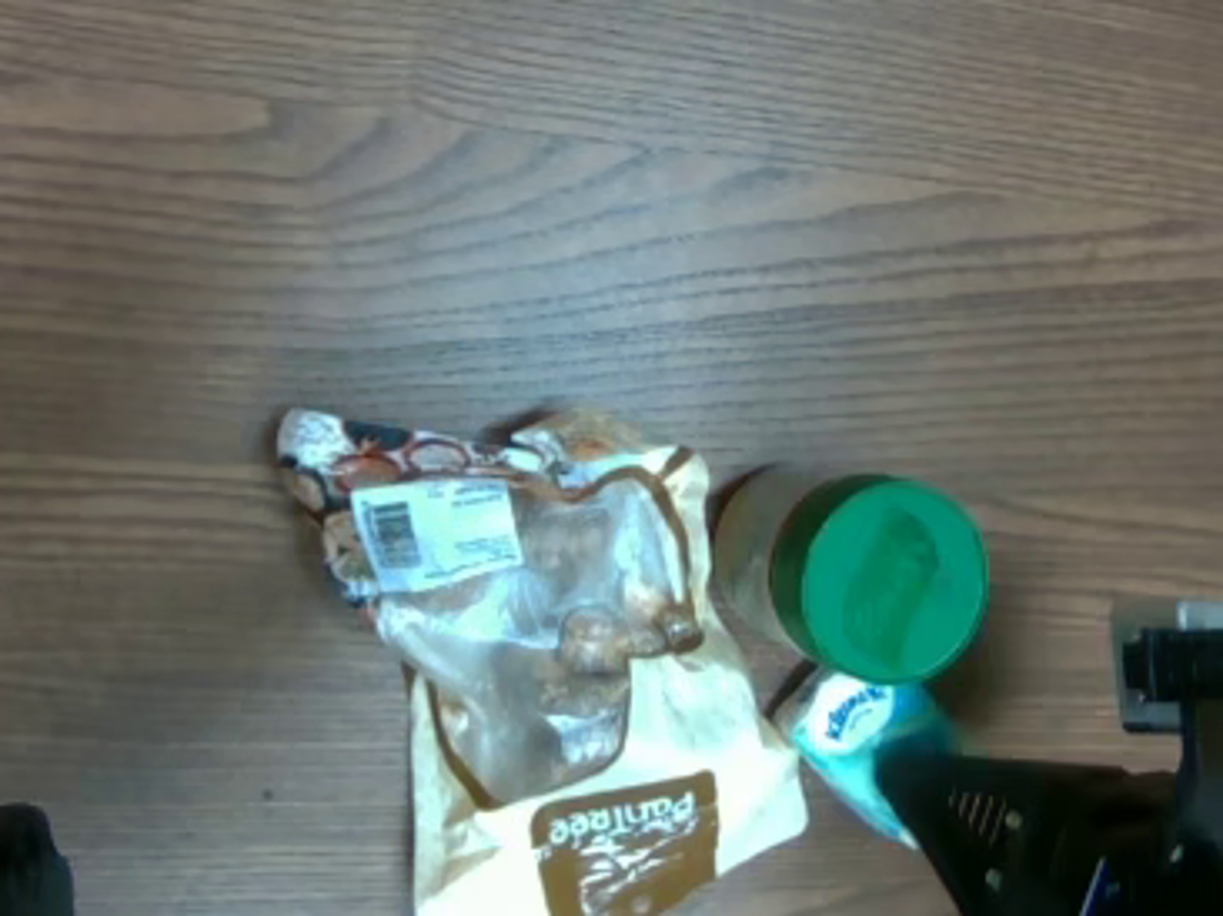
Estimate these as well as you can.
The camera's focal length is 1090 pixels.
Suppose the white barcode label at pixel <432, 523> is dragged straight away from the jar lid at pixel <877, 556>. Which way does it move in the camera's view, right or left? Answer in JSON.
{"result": "left"}
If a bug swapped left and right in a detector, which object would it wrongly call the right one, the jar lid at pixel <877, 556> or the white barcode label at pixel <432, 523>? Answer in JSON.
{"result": "the white barcode label"}
